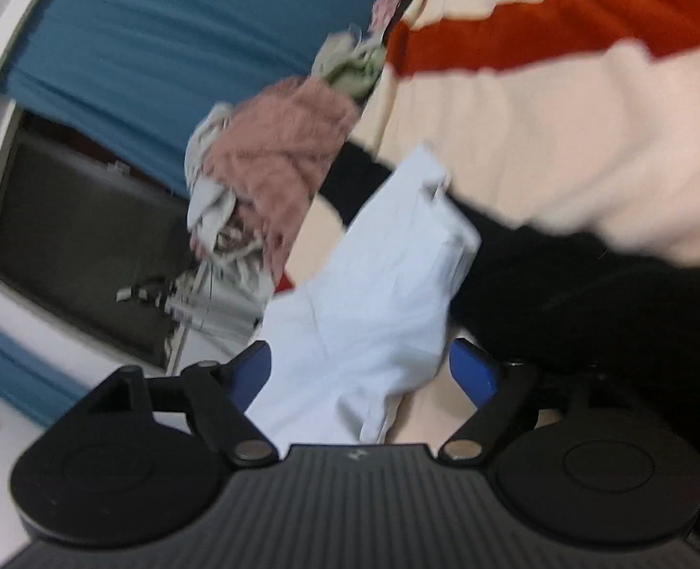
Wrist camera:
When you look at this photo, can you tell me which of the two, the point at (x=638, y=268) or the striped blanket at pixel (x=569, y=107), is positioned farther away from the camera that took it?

striped blanket at pixel (x=569, y=107)

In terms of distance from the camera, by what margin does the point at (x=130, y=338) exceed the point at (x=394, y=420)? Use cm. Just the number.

148.8

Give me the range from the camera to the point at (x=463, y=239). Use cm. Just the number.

17.8

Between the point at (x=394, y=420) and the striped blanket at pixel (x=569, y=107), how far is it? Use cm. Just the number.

19.8

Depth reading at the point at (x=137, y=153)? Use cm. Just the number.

128.8

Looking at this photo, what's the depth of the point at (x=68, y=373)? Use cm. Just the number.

154.8

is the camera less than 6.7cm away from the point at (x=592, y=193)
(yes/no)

No

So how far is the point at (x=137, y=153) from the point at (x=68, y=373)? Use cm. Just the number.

133.4

